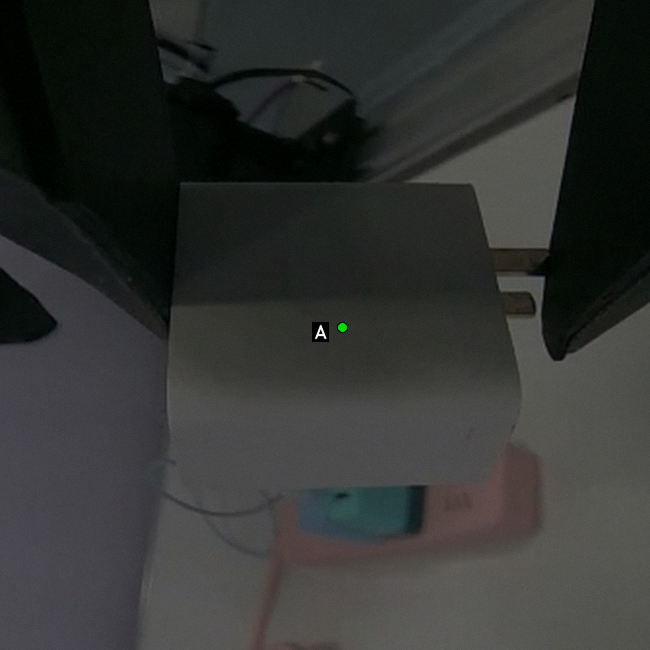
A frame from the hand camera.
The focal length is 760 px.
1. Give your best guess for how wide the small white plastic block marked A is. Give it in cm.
5.4 cm
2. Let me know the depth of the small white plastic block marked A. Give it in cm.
12.2 cm
